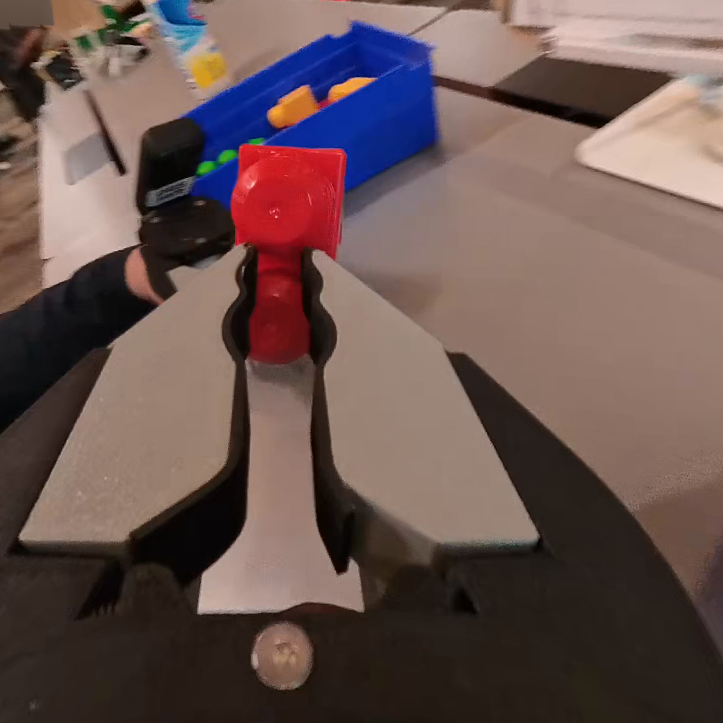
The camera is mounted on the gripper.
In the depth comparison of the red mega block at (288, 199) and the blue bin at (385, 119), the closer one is the red mega block.
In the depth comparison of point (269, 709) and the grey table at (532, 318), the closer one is point (269, 709).
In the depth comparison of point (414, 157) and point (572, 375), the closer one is point (572, 375).
